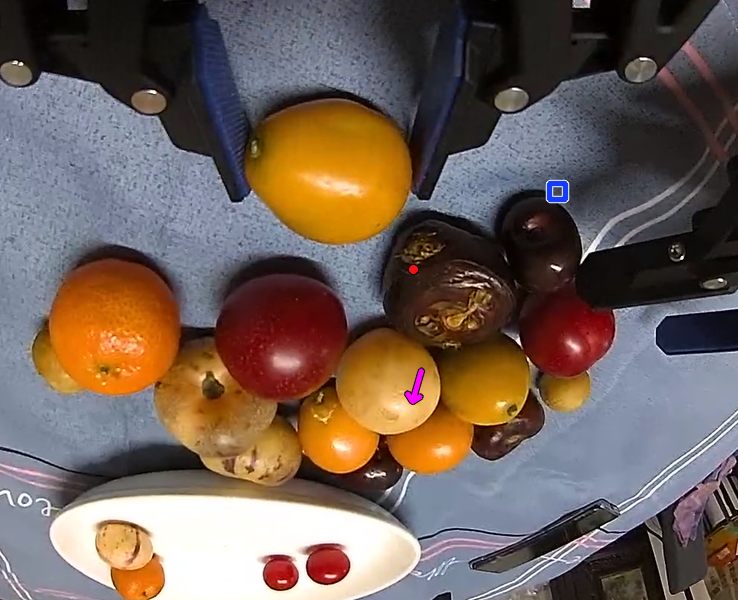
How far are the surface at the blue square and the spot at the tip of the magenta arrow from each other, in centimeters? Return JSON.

{"estimate_cm": 8.9}

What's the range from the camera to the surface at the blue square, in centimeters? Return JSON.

{"estimate_cm": 14.7}

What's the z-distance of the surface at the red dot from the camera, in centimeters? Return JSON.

{"estimate_cm": 14.0}

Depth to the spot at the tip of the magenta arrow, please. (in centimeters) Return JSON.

{"estimate_cm": 15.9}

